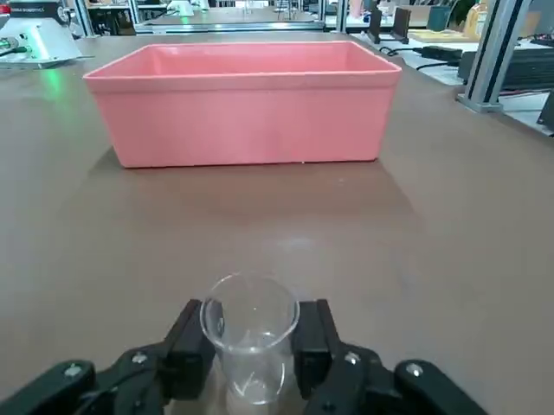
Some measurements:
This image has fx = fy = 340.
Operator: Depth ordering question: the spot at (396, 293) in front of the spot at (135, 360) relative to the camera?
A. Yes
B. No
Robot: B.
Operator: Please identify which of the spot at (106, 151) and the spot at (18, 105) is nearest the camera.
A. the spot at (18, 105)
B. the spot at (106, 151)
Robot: B.
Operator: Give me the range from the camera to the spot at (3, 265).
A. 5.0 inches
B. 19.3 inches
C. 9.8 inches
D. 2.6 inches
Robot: C.
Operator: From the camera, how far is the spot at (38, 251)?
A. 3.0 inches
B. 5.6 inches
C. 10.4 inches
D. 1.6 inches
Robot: C.
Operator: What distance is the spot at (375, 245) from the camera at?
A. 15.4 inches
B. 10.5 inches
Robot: B.
